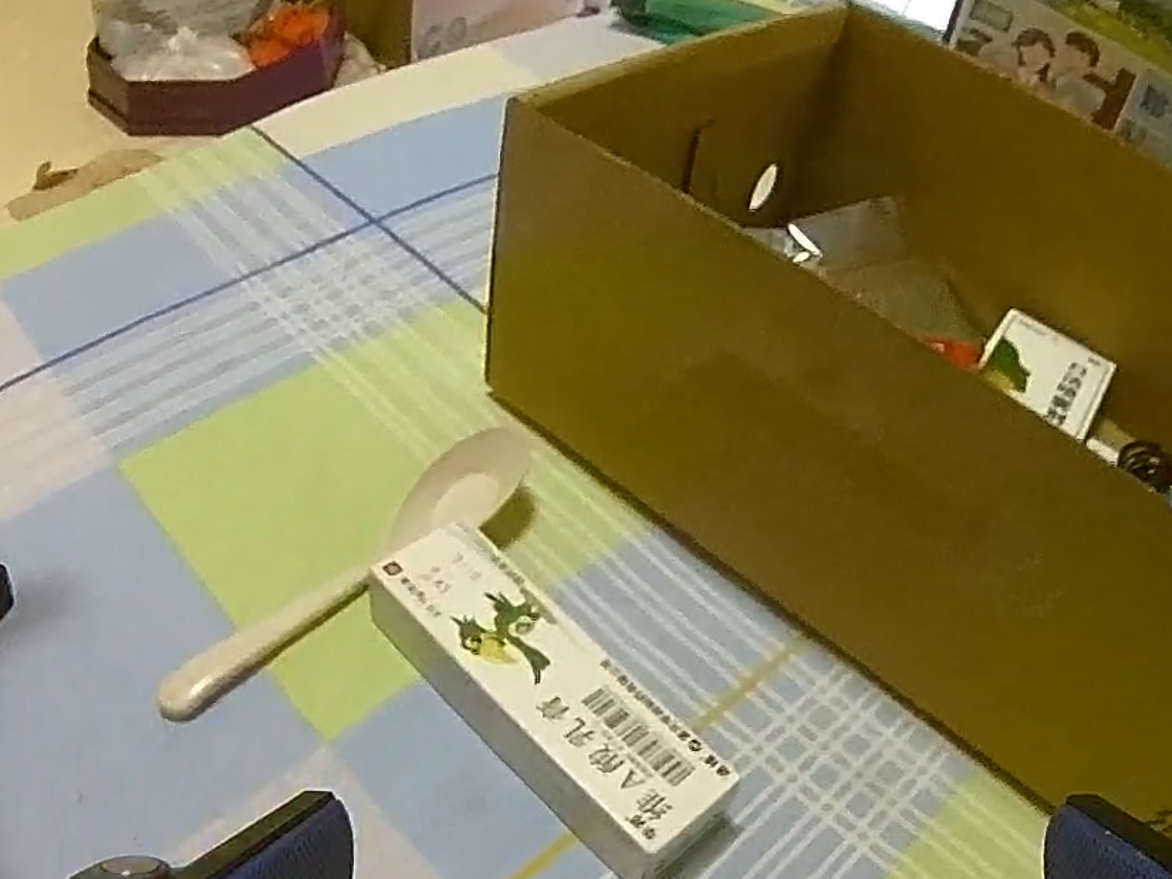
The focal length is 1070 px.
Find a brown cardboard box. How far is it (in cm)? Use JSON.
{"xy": [997, 574], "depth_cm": 29.7}
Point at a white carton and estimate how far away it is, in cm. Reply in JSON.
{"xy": [634, 785], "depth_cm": 28.8}
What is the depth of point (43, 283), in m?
0.408
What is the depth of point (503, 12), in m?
1.306
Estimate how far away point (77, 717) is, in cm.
28.5
